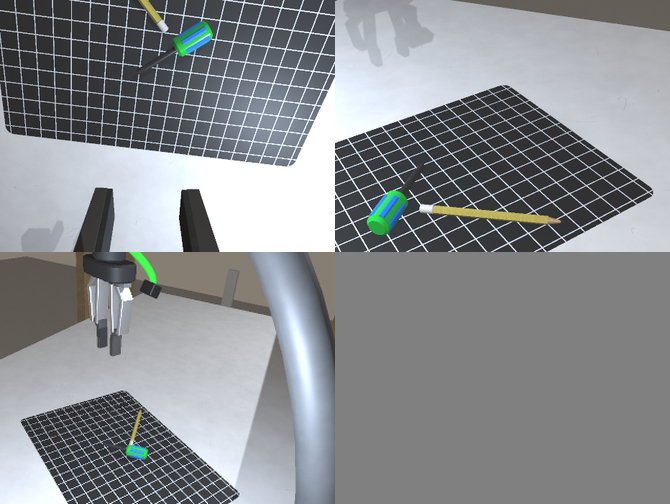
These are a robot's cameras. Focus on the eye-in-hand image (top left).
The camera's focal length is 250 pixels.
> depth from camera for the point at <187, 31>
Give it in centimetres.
29.8 centimetres
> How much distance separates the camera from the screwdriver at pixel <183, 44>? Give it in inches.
11.7 inches
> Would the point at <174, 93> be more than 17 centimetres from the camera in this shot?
yes
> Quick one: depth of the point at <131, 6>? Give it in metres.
0.296 metres
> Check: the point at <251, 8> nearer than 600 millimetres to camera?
yes
